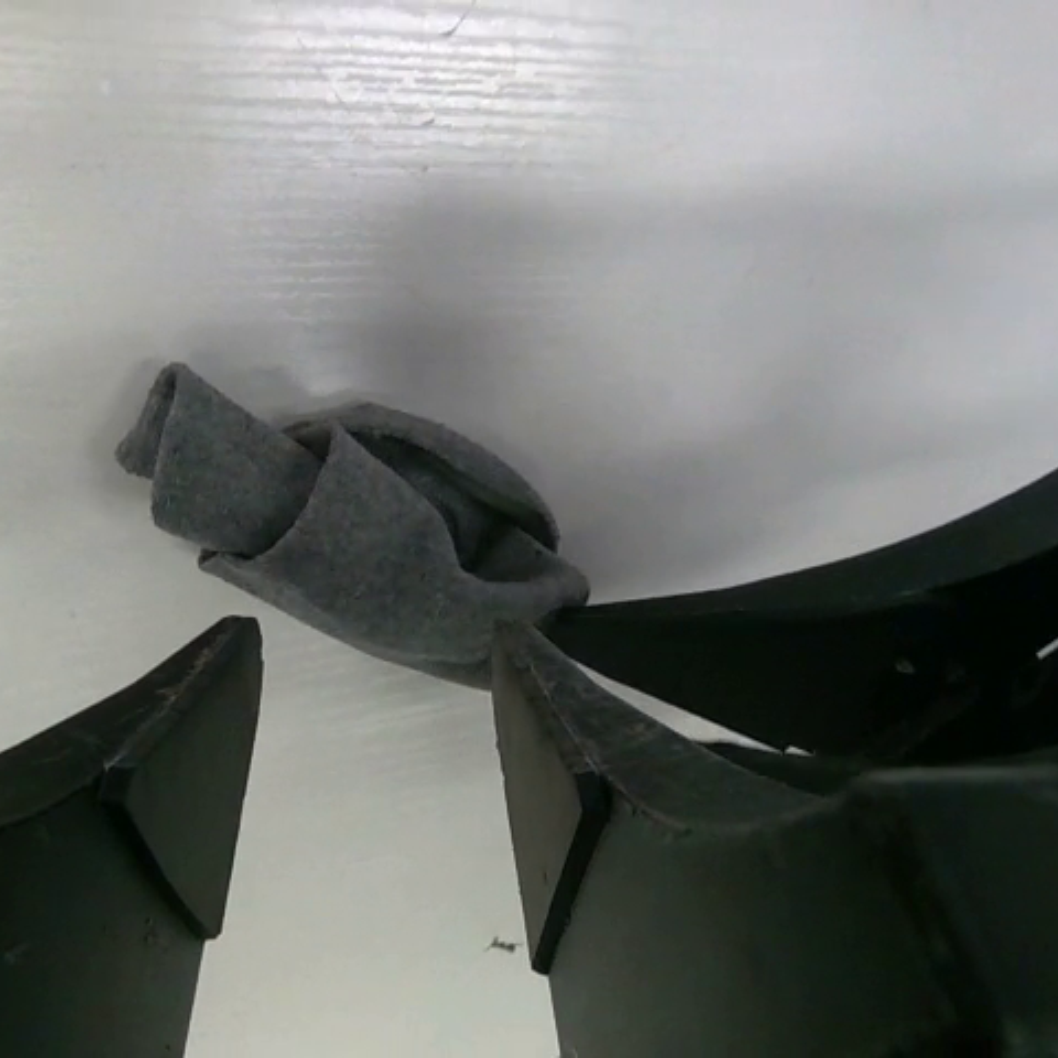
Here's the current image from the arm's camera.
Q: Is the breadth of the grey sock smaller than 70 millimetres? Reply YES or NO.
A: YES
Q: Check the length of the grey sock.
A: approximately 99 millimetres
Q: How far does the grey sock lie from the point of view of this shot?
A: approximately 175 millimetres
